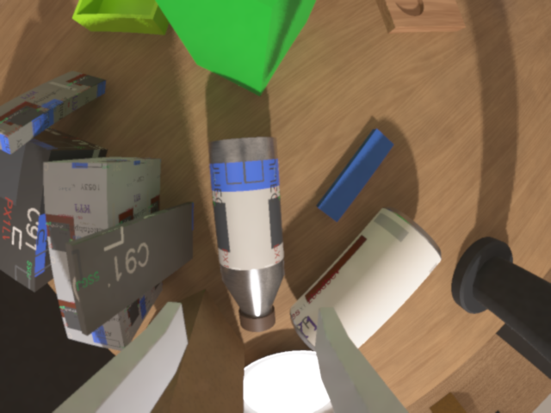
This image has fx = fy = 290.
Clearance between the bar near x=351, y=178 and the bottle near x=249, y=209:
1.3 in
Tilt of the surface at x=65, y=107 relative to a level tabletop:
90°
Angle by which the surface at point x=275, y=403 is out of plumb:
90°
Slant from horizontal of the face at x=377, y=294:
15°
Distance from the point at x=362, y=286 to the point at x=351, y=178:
3.5 in
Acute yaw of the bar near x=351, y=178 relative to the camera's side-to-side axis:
53°
